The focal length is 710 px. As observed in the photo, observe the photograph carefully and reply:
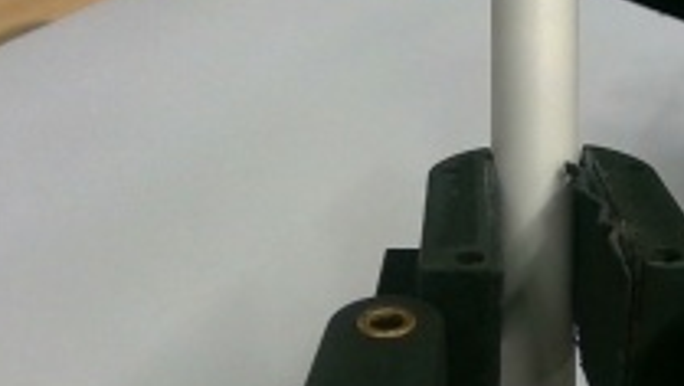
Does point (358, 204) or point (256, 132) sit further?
point (256, 132)

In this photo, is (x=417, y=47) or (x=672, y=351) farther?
(x=417, y=47)

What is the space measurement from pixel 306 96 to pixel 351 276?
0.371 feet

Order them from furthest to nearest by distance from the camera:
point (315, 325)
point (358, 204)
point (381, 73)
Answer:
point (381, 73) > point (358, 204) > point (315, 325)

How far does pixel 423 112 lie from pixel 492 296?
0.288 meters

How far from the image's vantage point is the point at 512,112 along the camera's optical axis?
8.5cm

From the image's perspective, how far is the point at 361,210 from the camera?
30.3cm

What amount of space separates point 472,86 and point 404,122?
49 millimetres

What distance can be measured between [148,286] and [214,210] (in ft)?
0.138

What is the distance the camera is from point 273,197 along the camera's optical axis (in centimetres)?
30.8

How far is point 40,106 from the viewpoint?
0.345 m

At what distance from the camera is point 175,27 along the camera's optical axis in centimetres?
39.4

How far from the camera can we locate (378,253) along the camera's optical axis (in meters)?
0.287

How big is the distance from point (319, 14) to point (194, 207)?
15.8cm

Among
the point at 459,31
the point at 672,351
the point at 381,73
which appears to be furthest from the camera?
the point at 459,31

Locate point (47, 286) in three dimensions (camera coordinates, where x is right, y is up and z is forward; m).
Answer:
(-0.102, -0.033, 0.274)

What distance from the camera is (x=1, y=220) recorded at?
296mm

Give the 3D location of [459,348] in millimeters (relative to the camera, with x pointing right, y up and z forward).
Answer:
(12, -16, 73)

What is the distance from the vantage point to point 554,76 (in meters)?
0.083

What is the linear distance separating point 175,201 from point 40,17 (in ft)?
0.614

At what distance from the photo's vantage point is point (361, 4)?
42.0 centimetres

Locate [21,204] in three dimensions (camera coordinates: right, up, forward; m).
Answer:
(-0.122, -0.004, 0.302)

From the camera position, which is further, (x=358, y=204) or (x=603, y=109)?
(x=603, y=109)
